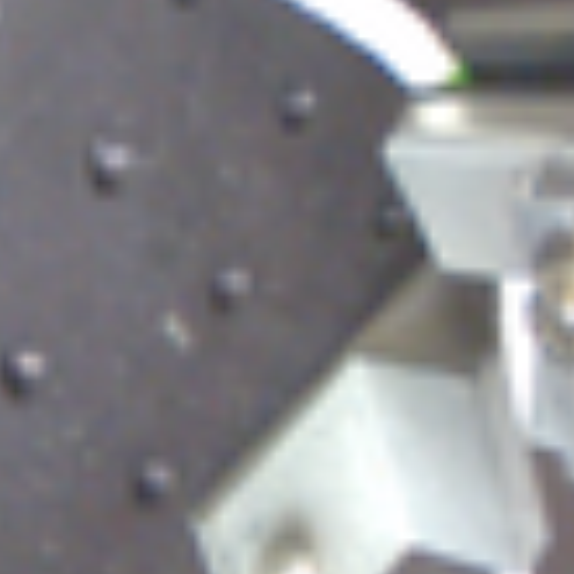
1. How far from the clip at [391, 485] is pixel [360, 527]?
0.8 cm
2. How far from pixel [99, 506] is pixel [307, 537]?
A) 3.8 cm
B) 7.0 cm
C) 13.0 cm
A) 3.8 cm
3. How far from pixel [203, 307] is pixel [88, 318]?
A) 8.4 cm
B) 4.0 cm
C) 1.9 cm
C) 1.9 cm
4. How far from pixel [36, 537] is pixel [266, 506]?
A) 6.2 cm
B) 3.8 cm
B) 3.8 cm
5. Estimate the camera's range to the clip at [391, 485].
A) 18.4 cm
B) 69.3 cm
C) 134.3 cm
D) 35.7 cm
A) 18.4 cm
